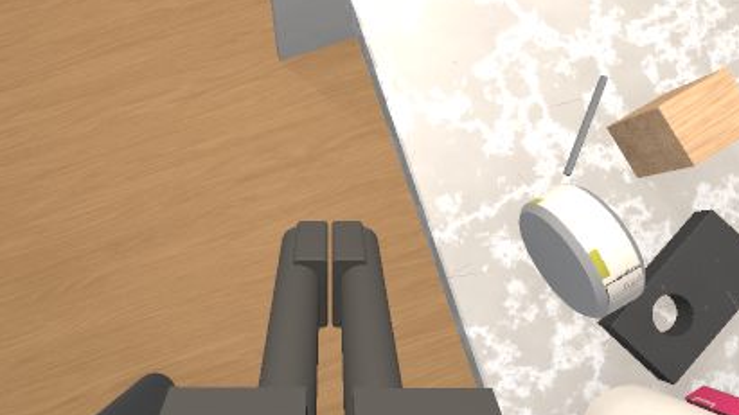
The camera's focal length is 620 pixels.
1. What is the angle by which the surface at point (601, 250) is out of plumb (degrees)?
86
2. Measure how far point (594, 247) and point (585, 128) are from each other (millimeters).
122
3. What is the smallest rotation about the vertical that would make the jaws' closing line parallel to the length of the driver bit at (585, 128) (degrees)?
67
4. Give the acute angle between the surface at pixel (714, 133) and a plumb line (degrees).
90
